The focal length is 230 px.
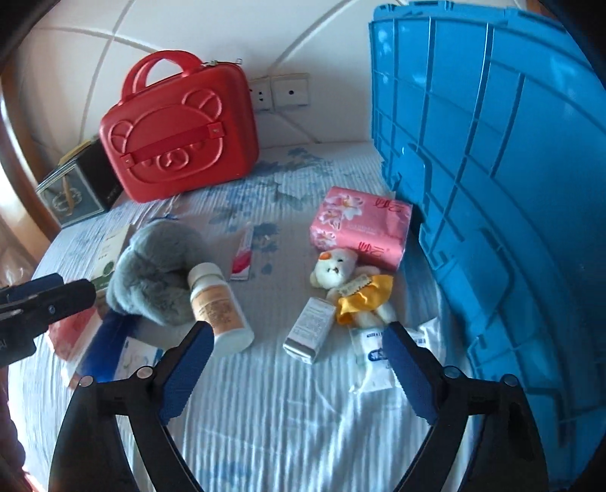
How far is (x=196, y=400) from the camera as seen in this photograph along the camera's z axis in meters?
0.173

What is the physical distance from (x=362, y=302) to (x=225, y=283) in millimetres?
132

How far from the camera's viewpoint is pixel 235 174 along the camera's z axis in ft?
1.198

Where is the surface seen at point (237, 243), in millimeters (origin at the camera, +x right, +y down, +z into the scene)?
(-82, -12, 297)

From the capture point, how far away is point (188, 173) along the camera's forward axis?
34.4 cm

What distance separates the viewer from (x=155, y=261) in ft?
0.695

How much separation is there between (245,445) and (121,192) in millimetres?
577

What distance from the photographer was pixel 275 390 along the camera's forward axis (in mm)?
184

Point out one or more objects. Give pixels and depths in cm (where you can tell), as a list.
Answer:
- small white carton (309, 327): 19.8 cm
- red-and-white tube (242, 253)
- white sachet (373, 354)
- striped bedcover (287, 416)
- blue crate (492, 170)
- yellow dress (350, 287): 21.2 cm

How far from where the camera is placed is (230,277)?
10.51 inches

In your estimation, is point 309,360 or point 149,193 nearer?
point 309,360

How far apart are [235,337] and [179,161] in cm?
29.4

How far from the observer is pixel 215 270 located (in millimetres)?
229

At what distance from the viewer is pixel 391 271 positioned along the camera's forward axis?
24.4cm

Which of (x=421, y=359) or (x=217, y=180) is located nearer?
(x=421, y=359)

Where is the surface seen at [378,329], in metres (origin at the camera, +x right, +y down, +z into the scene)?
(0.072, 0.071, 0.199)

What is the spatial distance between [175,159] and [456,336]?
17.80 inches

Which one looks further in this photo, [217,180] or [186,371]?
[217,180]
